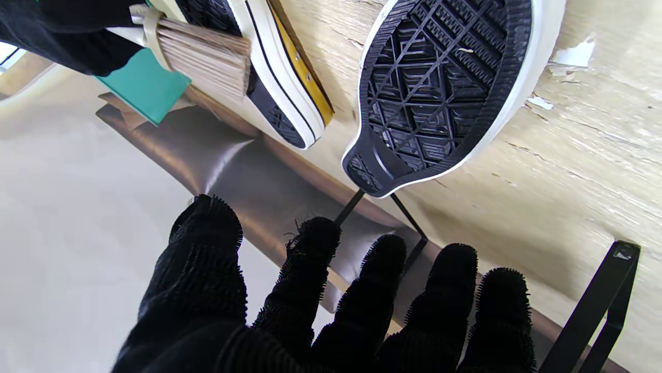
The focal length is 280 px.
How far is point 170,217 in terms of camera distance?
2.152 ft

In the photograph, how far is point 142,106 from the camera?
0.504 metres

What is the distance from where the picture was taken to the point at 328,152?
49.9cm

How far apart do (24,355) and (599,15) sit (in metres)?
0.923

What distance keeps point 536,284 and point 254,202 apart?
52.2cm

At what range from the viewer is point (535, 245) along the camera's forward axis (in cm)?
29.6

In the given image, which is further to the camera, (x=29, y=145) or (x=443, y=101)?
(x=29, y=145)

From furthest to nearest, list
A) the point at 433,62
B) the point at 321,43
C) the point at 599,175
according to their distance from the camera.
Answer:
the point at 321,43 > the point at 599,175 > the point at 433,62

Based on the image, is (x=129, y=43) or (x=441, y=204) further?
(x=441, y=204)

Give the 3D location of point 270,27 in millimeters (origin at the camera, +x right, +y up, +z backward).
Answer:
(-44, 140, -232)

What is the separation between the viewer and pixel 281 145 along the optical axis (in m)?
0.662

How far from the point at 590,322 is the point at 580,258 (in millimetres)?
97

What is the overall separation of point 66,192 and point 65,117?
185 millimetres

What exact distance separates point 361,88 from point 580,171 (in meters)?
0.151

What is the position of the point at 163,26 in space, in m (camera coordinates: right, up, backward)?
(-0.125, 0.134, -0.220)

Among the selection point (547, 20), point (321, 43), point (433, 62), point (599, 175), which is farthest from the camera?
point (321, 43)

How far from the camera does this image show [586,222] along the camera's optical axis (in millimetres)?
216

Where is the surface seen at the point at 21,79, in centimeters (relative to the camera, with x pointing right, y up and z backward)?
(-68.7, 27.0, -63.0)

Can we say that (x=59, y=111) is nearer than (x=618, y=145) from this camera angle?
No

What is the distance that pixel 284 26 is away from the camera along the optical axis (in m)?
0.259

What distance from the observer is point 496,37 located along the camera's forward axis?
0.108 metres

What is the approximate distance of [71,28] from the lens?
0.196 meters

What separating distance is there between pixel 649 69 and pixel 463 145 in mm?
76
